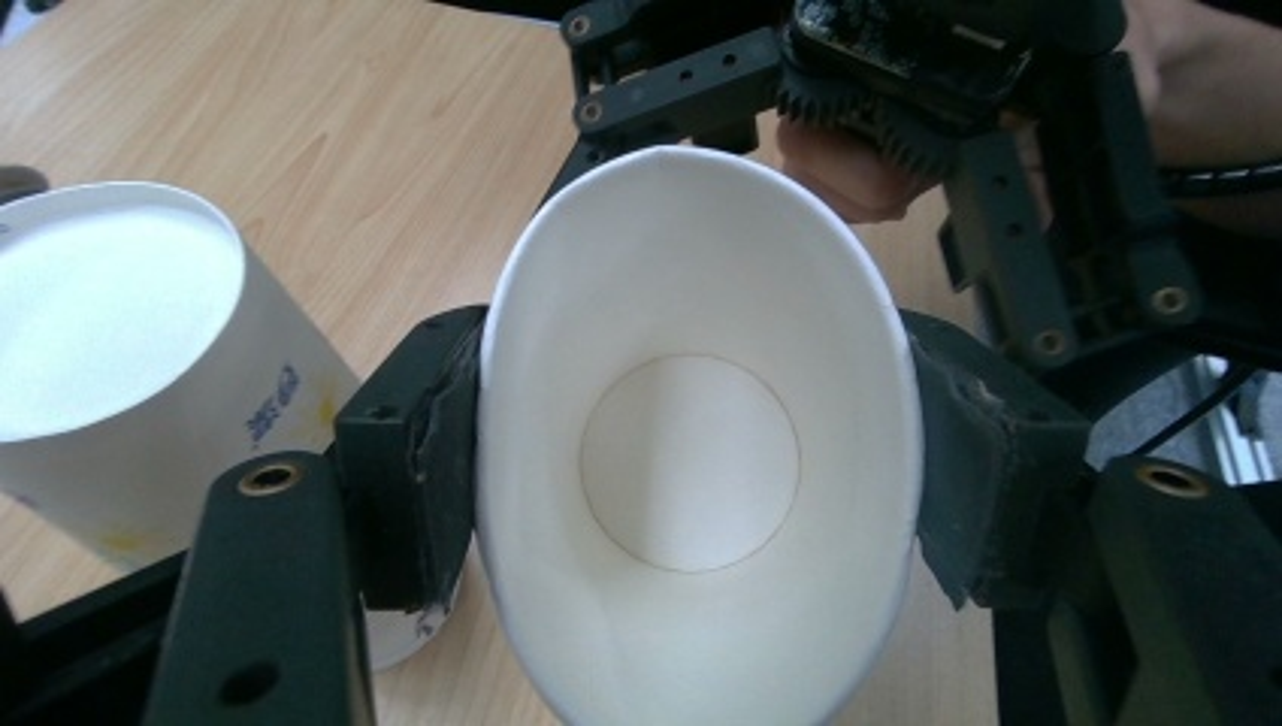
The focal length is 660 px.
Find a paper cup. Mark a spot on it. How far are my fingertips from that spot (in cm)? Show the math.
Where the fingertips would meet: at (699, 374), depth ≈ 11.2 cm
Paper cup: at (699, 482), depth ≈ 12.1 cm
Forward = object depth - fingertip depth = 12.1 - 11.2 = 0.9 cm
Right of the fingertips ≈ 0.1 cm
Down from the fingertips ≈ 2.0 cm
Straight-line distance = √(forward² + right² + down²) = √(0.9² + 0.1² + 2.0²) = 2.2 cm
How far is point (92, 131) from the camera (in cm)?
37.0
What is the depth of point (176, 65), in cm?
40.4
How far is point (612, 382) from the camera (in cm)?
12.5
